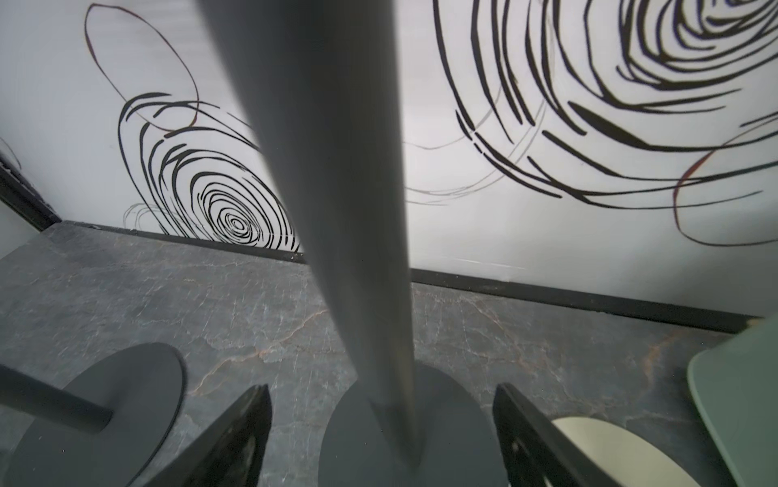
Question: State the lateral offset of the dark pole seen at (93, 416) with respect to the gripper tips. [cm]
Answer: left by 25.5 centimetres

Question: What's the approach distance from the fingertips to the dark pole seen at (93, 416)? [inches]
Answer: approx. 3.4 inches

